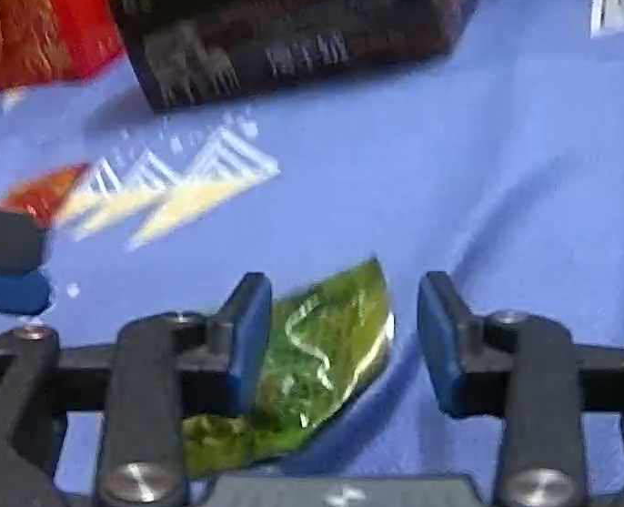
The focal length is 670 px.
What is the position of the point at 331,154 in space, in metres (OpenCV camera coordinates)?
(0.008, -0.041, 0.278)

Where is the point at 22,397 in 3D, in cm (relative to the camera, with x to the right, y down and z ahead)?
(-3.4, 1.8, 7.4)

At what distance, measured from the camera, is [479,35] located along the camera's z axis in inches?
12.95

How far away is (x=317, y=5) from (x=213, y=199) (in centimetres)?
12.0

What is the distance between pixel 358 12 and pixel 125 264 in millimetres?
169

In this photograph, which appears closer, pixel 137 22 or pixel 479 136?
pixel 479 136

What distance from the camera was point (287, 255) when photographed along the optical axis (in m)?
0.231

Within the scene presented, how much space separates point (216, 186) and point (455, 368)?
0.708 feet

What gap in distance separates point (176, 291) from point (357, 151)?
0.302 feet

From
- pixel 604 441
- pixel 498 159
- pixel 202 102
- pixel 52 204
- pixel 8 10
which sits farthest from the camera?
pixel 8 10

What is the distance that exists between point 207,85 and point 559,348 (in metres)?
0.332

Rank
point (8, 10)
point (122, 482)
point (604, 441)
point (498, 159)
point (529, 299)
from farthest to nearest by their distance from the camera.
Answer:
point (8, 10) > point (498, 159) > point (529, 299) > point (604, 441) > point (122, 482)

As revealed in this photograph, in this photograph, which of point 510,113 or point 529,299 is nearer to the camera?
point 529,299

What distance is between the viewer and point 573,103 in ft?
0.753

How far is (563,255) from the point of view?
176 millimetres

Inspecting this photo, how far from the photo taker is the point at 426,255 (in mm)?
198

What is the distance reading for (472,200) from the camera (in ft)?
0.687

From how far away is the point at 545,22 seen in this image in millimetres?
302

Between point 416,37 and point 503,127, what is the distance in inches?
4.18

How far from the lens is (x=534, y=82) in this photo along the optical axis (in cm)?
25.5

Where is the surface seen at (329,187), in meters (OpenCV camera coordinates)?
(0.007, -0.025, 0.256)

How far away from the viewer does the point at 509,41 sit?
301mm
